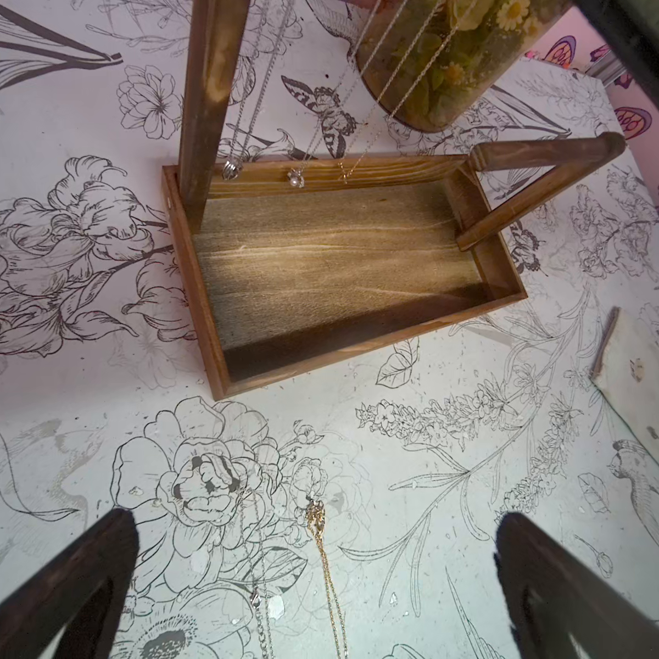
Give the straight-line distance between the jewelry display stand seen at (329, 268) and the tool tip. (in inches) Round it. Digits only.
10
